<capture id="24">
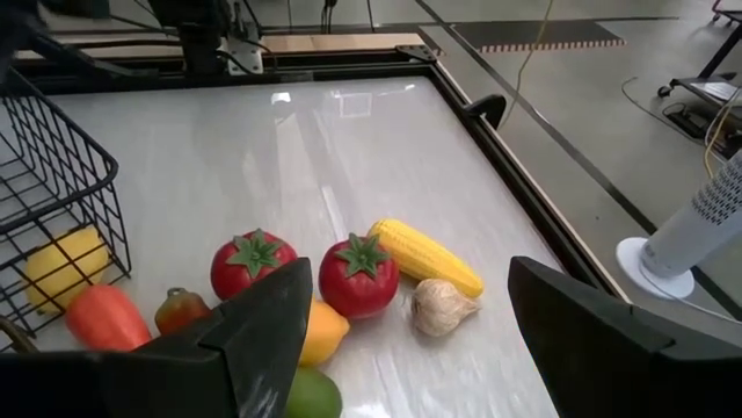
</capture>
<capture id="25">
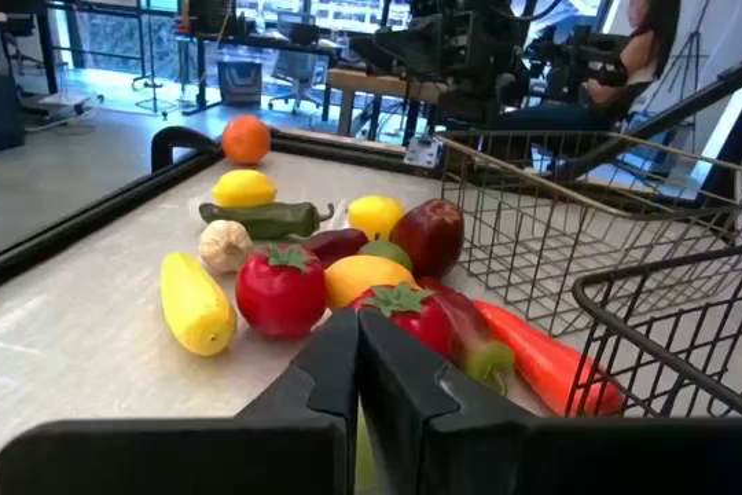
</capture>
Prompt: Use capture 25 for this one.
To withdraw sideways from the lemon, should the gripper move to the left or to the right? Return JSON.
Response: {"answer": "right"}

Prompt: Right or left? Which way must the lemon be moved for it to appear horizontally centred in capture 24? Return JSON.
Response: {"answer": "right"}

